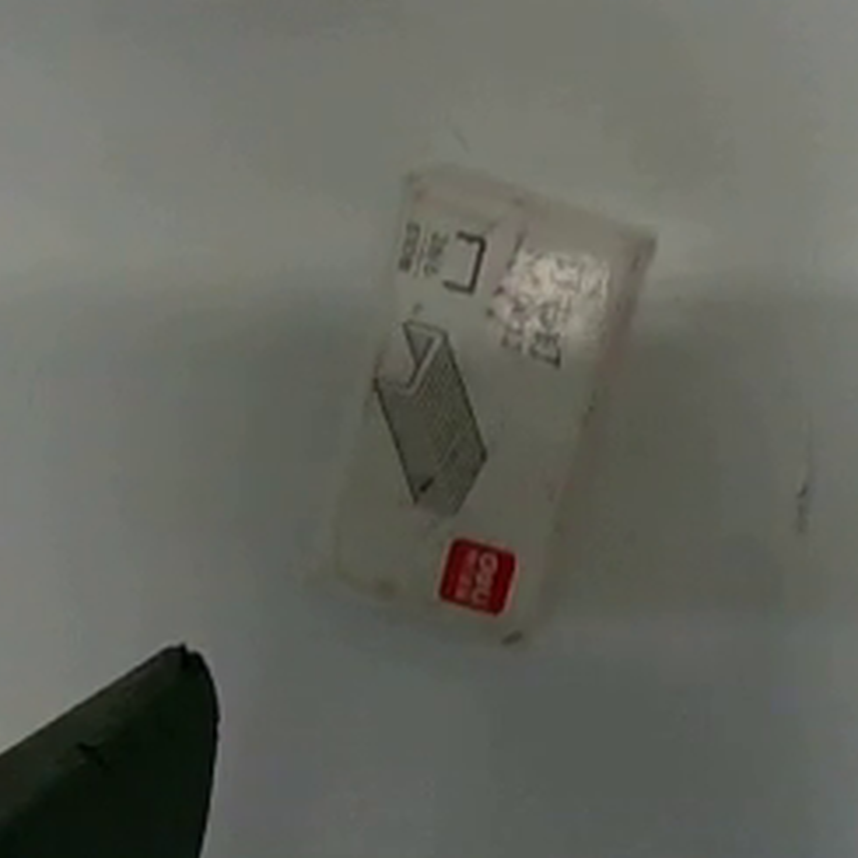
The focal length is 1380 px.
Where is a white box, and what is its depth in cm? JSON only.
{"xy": [478, 397], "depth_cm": 17.0}
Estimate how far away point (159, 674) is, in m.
0.13
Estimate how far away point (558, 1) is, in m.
0.18
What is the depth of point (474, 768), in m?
0.19
